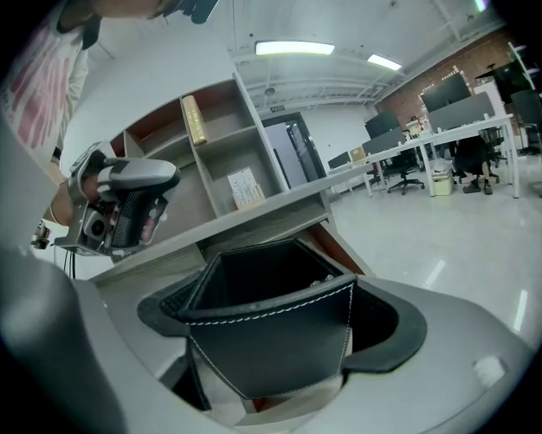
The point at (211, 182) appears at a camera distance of fifty-one centimetres.
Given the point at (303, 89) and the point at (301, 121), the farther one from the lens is the point at (301, 121).
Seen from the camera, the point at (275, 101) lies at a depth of two hundred fifty-three centimetres.
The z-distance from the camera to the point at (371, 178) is two hundred ninety-five centimetres.
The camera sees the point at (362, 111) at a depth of three hundred centimetres.
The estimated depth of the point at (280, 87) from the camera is one hundred ninety-three centimetres.
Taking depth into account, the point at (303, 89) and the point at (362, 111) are two hundred forty-one centimetres apart.
